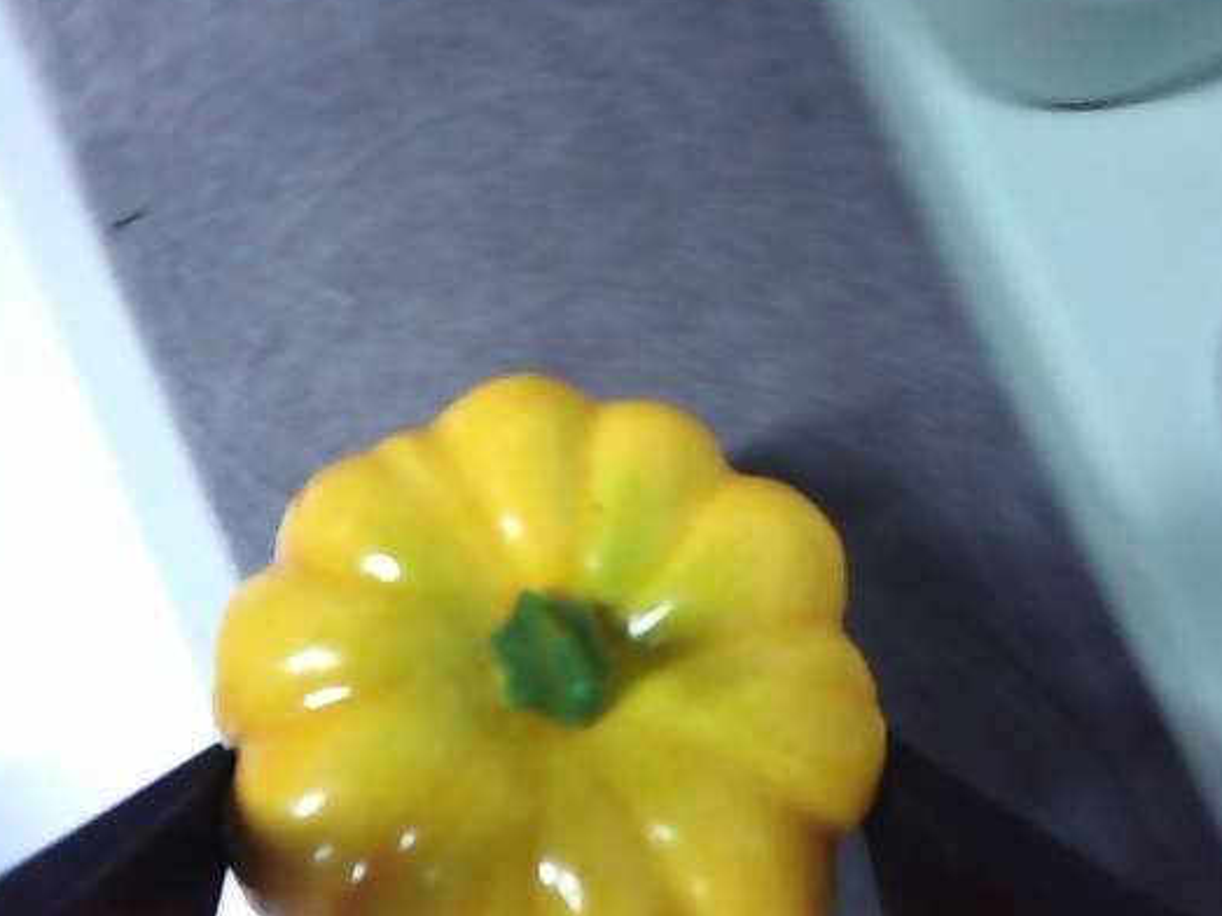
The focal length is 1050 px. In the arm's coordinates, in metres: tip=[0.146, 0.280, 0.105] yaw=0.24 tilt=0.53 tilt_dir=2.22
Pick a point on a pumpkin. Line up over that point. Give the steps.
Pumpkin: at (552, 709)
Spot straight below the gripper: (555, 775)
Offset right in the picture ≈ 0.006 m
Offset up in the picture ≈ 0.010 m
Picture right, in the arm's axes = (cos(yaw), sin(yaw)) = (cos(0.24), sin(0.24)) = (0.971, 0.238)
Picture up, in the arm's axes = (-sin(yaw), cos(yaw)) = (-0.238, 0.971)
Move = offset right * picture right + offset up * picture up = 0.006 * (0.971, 0.238) + 0.010 * (-0.238, 0.971) = (0.003, 0.011) m
Goal = tip + move = (0.146, 0.280) + (0.003, 0.011) = (0.149, 0.291) m
Length of the move = sqrt(0.003^2 + 0.011^2) = 0.011 m
Lined up already (within 0.02 m)? 0.011 < 0.02, so yes
